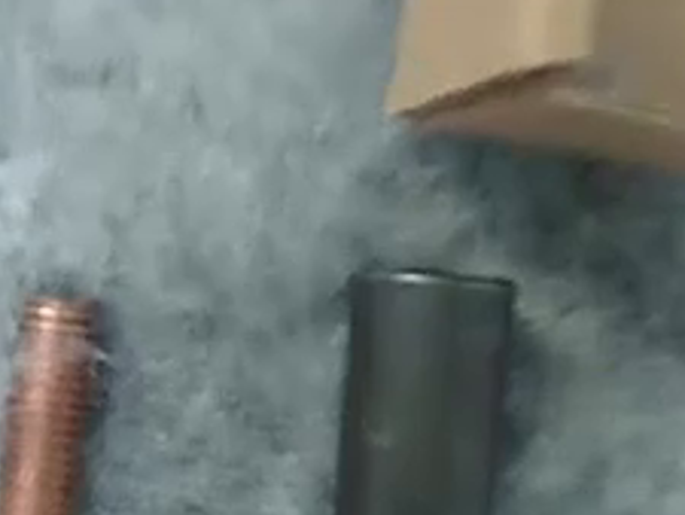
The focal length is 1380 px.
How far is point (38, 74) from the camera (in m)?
0.154
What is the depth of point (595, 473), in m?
0.165
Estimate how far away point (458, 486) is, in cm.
15.0
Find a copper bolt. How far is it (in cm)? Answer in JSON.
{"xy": [47, 464], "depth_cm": 15.0}
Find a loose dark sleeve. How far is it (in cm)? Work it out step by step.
Position in the image: (421, 422)
Edges: (338, 422), (508, 435)
Size in pixels = √((508 − 338)² + (435 − 422)²) = 170 px
Real size ≈ 1.9 cm
Depth = focal length × real size ÷ size in pixels = 1380 × 1.9 ÷ 170 = 15.4 cm
